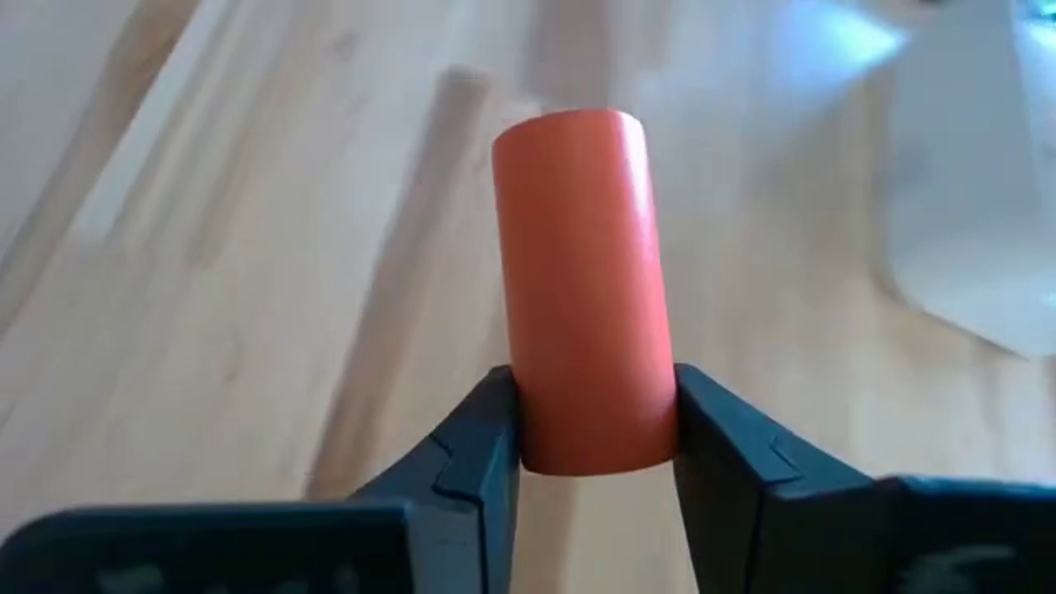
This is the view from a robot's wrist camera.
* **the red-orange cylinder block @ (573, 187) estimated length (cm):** 6.1
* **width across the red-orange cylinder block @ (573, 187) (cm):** 2.8
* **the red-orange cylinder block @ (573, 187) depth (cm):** 9.2
